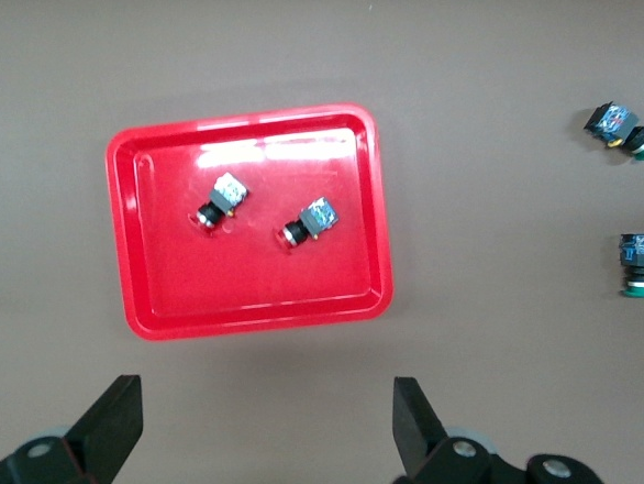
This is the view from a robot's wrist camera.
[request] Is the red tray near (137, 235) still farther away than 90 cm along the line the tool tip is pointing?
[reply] No.
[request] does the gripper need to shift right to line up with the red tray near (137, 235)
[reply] No.
